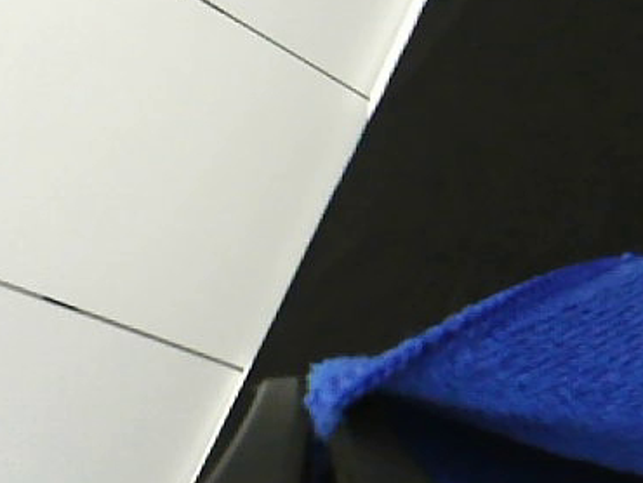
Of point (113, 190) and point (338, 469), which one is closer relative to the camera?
point (338, 469)

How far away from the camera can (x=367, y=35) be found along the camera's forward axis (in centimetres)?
105.7

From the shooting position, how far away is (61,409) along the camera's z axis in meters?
0.99

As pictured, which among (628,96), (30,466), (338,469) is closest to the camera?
(338,469)

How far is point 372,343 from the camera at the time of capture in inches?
34.46

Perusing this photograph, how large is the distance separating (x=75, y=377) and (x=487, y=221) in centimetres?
50.4

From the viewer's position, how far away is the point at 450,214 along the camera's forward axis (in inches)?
33.60

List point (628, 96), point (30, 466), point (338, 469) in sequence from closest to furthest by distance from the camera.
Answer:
1. point (338, 469)
2. point (628, 96)
3. point (30, 466)

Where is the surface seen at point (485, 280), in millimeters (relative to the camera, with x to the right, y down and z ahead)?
(150, 35, 785)

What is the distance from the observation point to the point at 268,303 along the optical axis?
1.05 meters

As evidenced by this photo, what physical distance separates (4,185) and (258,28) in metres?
0.34

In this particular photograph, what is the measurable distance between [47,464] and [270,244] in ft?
1.18

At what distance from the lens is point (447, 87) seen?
934 millimetres

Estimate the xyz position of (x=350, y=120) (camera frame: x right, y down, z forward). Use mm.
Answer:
(36, -150, 1061)

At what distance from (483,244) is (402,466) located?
2.376ft

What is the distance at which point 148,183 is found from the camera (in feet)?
3.21

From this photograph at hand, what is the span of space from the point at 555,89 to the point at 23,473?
0.71m

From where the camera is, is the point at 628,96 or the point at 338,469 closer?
the point at 338,469

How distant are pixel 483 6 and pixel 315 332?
403 mm

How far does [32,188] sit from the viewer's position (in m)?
0.93

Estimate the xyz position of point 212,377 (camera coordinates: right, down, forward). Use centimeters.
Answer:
(-13.2, 16.5, 104.5)

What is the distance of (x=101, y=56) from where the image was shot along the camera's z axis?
0.93m

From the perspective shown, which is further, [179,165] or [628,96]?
[179,165]
